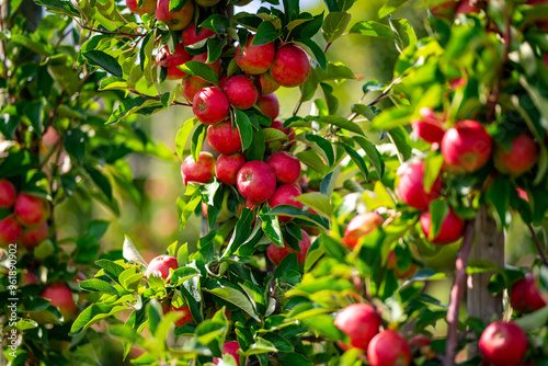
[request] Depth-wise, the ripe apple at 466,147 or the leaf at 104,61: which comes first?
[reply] The ripe apple.
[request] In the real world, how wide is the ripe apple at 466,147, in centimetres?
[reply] 7.3 cm.
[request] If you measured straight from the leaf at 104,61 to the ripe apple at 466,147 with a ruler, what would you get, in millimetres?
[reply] 772 mm.
